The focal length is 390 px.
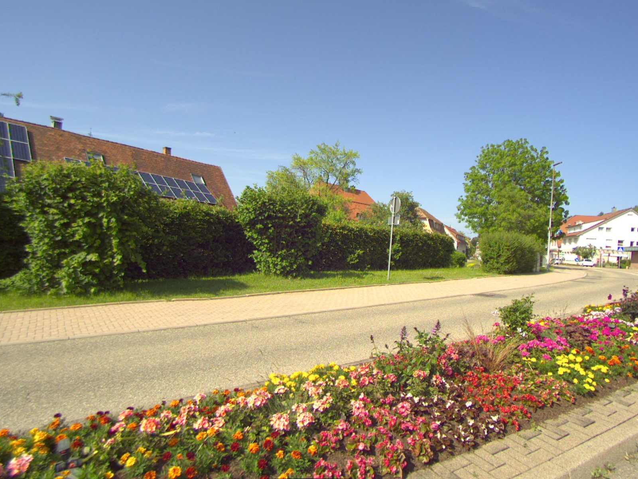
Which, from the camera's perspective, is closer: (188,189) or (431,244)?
(431,244)

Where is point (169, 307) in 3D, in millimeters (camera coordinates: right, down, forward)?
(-3173, 1389, 8249)

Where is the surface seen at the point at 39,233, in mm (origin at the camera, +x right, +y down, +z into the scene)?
(-6102, -128, 8466)

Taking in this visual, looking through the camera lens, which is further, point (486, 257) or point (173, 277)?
point (486, 257)

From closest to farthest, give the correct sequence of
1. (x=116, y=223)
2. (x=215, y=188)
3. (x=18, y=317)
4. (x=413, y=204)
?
(x=18, y=317), (x=116, y=223), (x=215, y=188), (x=413, y=204)

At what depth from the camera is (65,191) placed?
329 inches

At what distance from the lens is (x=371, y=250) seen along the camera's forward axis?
19.8 m

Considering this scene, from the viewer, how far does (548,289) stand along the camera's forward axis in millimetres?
14227

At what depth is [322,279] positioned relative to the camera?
502 inches

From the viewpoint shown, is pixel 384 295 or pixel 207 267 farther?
pixel 207 267

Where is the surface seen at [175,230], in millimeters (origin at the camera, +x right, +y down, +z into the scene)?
(-4493, -275, 12196)

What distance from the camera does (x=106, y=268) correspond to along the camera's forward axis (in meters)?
9.06

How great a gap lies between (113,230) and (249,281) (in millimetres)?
4331

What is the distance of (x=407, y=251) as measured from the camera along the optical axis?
22218 millimetres

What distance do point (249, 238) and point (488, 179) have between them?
106 feet

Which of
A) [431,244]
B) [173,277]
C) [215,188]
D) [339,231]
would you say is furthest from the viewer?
[215,188]

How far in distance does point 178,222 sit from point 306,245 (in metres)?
4.21

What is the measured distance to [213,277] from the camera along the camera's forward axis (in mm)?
12272

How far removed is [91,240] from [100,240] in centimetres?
20

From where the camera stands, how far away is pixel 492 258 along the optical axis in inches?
822

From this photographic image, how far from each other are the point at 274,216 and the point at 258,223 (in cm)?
56

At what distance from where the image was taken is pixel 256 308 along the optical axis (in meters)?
8.78

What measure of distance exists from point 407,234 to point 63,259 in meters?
17.3
